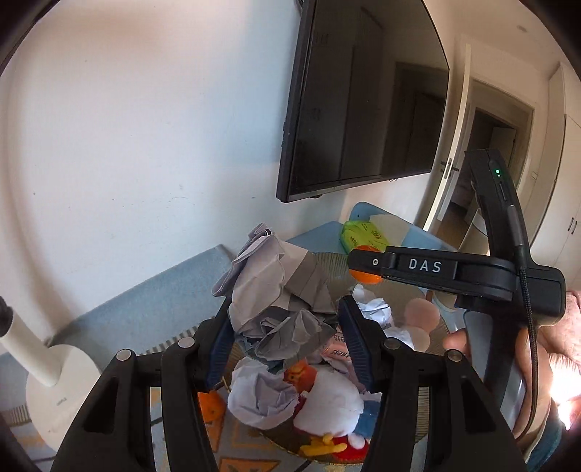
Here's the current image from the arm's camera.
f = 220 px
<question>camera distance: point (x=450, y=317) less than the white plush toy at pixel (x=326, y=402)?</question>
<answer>No</answer>
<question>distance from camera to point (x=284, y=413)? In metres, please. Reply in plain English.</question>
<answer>The z-distance from the camera to point (x=284, y=413) is 0.119 m.</answer>
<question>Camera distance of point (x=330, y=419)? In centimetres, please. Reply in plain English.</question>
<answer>Measured from the camera, point (x=330, y=419) is 12.6 cm away.</answer>
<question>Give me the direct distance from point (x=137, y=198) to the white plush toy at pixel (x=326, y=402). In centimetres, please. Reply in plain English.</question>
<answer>The white plush toy at pixel (x=326, y=402) lies at a distance from point (x=137, y=198) of about 27.7 cm.</answer>
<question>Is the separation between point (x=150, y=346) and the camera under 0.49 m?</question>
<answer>Yes</answer>
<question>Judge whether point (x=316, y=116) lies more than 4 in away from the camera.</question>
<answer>Yes</answer>
